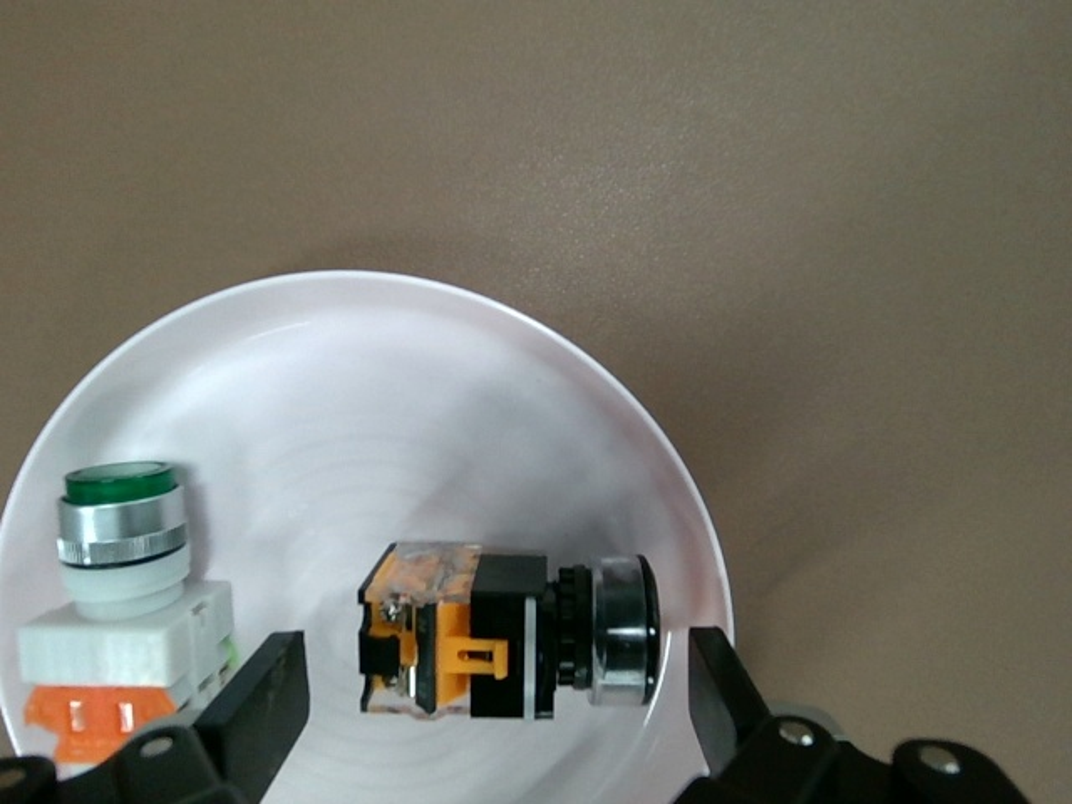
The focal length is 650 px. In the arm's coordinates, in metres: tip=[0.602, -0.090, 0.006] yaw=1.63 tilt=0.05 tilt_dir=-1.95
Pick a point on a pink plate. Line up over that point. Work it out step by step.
Pink plate: at (419, 386)
Where the gripper would land: (497, 640)
Offset right in the picture ≈ -0.020 m
Offset up in the picture ≈ 0.064 m
Picture right, in the arm's axes = (cos(yaw), sin(yaw)) = (cos(1.63), sin(1.63)) = (-0.059, 0.998)
Picture up, in the arm's axes = (-sin(yaw), cos(yaw)) = (-0.998, -0.059)
Move = offset right × picture right + offset up × picture up = -0.020 × (-0.059, 0.998) + 0.064 × (-0.998, -0.059) = (-0.063, -0.024) m
Goal = tip + move = (0.602, -0.090) + (-0.063, -0.024) = (0.539, -0.114) m
Distance to move = √((-0.063)² + (-0.024)²) = 0.067 m
Lined up already (within 0.02 m)? 0.067 ≥ 0.02, so no
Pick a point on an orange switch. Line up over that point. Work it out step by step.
Orange switch: at (503, 637)
Where the gripper would land: (497, 640)
Offset right in the picture ≈ 0.004 m
Offset up in the picture ≈ 0.009 m
Picture right, in the arm's axes = (cos(yaw), sin(yaw)) = (cos(1.63), sin(1.63)) = (-0.059, 0.998)
Picture up, in the arm's axes = (-sin(yaw), cos(yaw)) = (-0.998, -0.059)
Move = offset right × picture right + offset up × picture up = 0.004 × (-0.059, 0.998) + 0.009 × (-0.998, -0.059) = (-0.009, 0.003) m
Goal = tip + move = (0.602, -0.090) + (-0.009, 0.003) = (0.593, -0.087) m
Distance to move = √((-0.009)² + 0.003²) = 0.009 m
Lined up already (within 0.02 m)? 0.009 < 0.02, so yes
